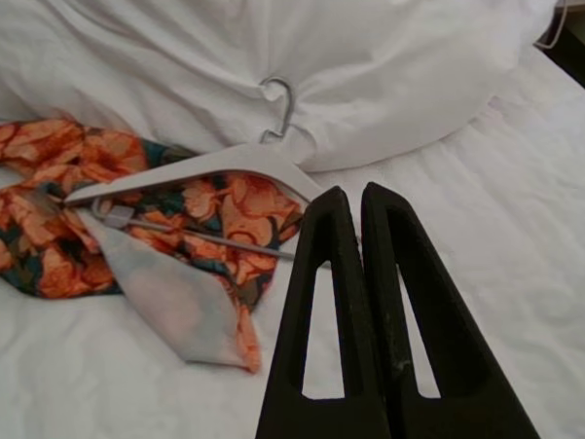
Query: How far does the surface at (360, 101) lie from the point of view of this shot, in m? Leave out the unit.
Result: 0.848
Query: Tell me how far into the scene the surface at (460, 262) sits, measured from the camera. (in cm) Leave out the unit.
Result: 80.7
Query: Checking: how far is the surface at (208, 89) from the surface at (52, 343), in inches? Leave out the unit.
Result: 14.4
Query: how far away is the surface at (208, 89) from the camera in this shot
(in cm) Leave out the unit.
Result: 82.3
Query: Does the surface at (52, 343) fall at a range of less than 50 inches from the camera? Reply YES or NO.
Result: YES
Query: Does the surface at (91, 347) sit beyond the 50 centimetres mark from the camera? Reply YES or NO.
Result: YES
